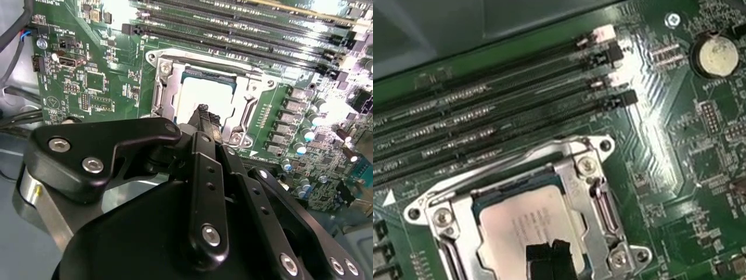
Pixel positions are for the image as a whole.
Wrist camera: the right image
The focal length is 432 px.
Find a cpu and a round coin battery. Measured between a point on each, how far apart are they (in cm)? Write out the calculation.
Cpu: pixel (524, 229), depth: about 19.3 cm
Round coin battery: pixel (716, 55), depth: about 20.6 cm
Gap in the image plane: about 12.1 cm
Depth gap = 20.6 - 19.3 = 1.3 cm
Straight-line distance = sqrt(gap in the image plane^2 + depth gap^2) = sqrt(12.1^2 + 1.3^2) = 12.2 cm
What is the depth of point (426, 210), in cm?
19.4
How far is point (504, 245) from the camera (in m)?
0.192
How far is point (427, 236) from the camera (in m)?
0.196
